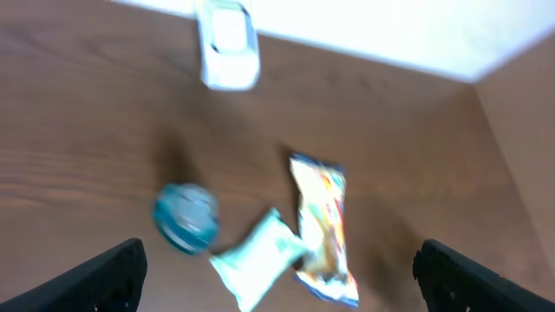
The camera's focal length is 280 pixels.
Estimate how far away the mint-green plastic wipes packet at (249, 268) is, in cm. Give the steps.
Real span ≈ 11.6 cm
Opposite edges: (226, 287), (293, 234)
Span in pixels = sqrt((293 - 226)^2 + (287 - 234)^2) = 85 px
Distance from the camera = focal length * real span / span in pixels = 280 * 11.6 / 85 = 38.2 cm
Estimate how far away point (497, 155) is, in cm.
77.3
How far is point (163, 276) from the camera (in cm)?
35.7
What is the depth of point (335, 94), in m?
0.60
